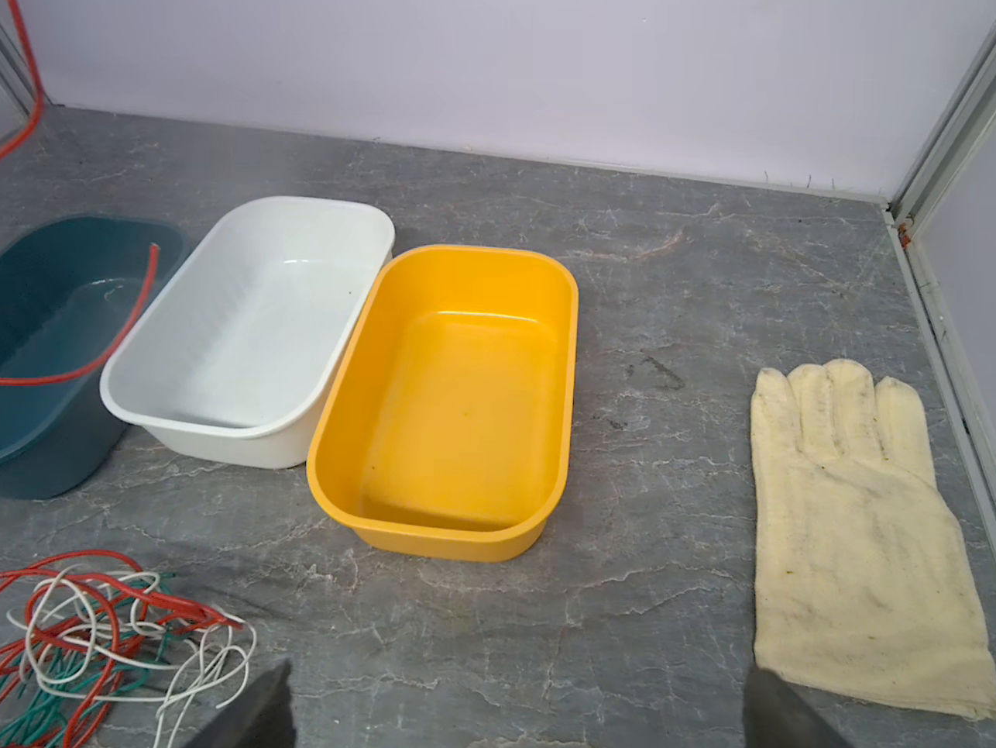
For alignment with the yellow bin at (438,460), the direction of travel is left.
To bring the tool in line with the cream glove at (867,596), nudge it right.
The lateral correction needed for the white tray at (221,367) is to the left.
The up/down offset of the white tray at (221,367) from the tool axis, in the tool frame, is 3.6 inches down.
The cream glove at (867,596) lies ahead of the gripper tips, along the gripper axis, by 7.1 inches.
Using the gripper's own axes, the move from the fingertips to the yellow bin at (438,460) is 2.2 inches left, 5.0 inches down and 10.8 inches forward.
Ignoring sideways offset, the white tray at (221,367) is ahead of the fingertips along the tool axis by 14.1 inches.
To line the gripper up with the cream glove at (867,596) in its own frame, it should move 8.9 inches right and 6.5 inches down.
